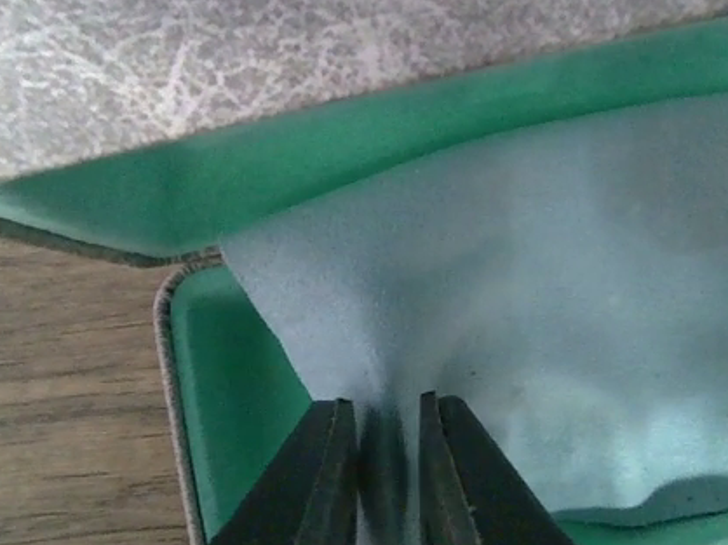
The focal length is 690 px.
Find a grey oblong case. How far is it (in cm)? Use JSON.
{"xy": [345, 28], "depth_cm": 4.9}
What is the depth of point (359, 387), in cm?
10.3
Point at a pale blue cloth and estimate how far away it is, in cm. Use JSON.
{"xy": [657, 291], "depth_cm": 11.6}
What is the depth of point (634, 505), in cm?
11.1
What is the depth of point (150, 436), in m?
0.119
